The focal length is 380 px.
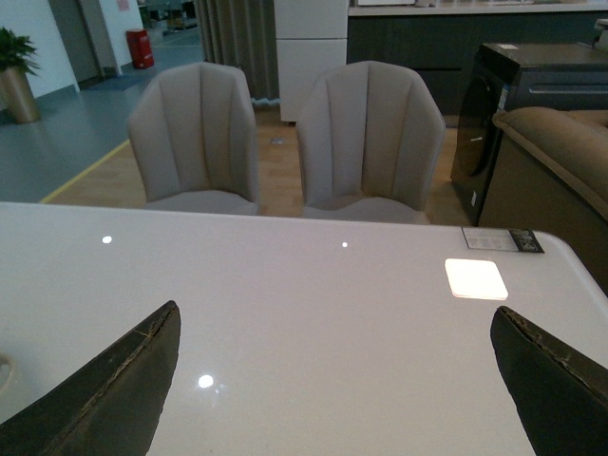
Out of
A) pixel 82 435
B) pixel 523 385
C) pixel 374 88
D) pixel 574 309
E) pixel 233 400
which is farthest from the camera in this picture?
pixel 374 88

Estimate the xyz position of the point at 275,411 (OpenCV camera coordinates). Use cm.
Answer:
(-3.4, 20.8, 43.6)

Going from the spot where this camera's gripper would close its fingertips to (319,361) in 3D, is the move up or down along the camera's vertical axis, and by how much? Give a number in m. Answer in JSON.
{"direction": "down", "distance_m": 0.149}

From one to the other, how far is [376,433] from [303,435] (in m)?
0.082

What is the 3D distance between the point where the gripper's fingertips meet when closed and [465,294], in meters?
0.579

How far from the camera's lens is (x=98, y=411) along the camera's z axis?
0.217 ft

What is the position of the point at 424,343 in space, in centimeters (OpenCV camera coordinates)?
(16.8, 15.6, 52.8)

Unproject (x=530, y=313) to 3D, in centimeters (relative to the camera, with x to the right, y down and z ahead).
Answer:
(34.9, 12.4, 57.8)

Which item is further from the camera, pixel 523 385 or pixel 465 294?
pixel 465 294

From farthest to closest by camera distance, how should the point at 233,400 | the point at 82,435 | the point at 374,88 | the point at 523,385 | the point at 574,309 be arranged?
the point at 374,88
the point at 574,309
the point at 233,400
the point at 523,385
the point at 82,435

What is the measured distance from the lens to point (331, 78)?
1177 millimetres

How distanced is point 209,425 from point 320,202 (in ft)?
3.516

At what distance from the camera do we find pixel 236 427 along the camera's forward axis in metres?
0.418

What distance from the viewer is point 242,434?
410mm

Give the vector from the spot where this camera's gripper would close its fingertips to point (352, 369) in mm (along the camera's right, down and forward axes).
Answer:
(56, 156, 392)

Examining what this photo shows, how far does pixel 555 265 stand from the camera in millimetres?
674

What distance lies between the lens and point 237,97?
4.048ft

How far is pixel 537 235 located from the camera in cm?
75.2

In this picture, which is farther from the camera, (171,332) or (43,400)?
(171,332)

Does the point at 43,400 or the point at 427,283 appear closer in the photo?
the point at 43,400

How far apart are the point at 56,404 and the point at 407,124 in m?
1.222

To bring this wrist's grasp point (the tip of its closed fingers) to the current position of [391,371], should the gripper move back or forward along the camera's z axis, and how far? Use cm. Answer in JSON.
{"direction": "forward", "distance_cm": 38.8}

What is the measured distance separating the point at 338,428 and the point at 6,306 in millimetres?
553

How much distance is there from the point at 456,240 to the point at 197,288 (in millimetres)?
497

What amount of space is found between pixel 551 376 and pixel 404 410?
411 millimetres

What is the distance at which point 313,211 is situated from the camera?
139.1 centimetres

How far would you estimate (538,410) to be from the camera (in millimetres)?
83
